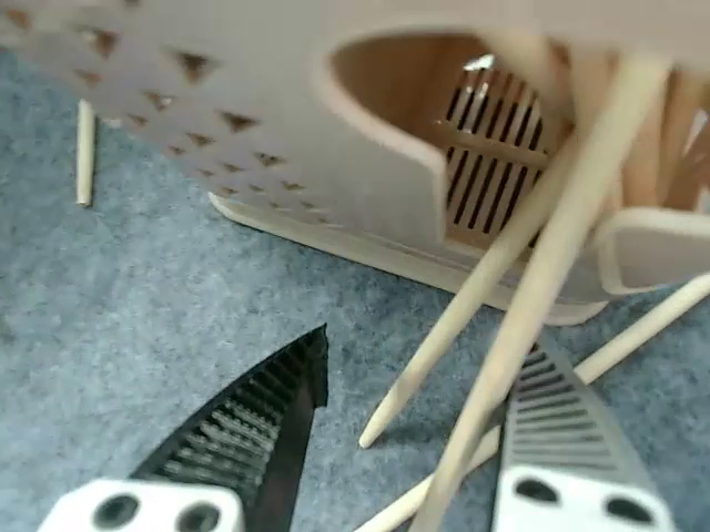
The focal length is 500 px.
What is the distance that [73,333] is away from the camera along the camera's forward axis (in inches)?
7.22

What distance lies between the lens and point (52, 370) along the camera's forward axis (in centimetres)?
18.2

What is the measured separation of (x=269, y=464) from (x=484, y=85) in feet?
0.383

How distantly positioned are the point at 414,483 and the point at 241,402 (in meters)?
0.075

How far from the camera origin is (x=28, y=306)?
189 mm

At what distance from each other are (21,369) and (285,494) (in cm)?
13.9

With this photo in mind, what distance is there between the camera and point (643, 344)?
0.491 feet

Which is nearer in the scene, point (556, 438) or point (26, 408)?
point (556, 438)

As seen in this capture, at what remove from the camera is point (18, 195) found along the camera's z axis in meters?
0.201

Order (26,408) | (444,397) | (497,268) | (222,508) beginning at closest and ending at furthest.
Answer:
(222,508)
(497,268)
(444,397)
(26,408)

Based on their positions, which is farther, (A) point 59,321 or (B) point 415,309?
(A) point 59,321

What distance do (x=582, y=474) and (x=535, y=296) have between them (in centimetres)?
2.8

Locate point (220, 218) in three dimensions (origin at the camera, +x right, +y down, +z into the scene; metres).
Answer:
(-0.049, -0.017, 0.183)

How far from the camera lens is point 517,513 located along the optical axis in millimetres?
71

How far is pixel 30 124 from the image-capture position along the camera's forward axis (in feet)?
0.680

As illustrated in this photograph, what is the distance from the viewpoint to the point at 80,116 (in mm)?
198

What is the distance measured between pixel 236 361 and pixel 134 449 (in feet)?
0.148

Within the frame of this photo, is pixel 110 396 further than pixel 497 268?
Yes

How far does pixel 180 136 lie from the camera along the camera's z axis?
10.6 cm

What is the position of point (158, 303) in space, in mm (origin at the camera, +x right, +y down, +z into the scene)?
(-70, 13, 180)

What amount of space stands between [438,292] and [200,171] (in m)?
0.082

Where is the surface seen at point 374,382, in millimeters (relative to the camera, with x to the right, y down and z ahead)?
(6, 38, 161)

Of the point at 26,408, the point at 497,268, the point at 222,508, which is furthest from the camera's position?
the point at 26,408
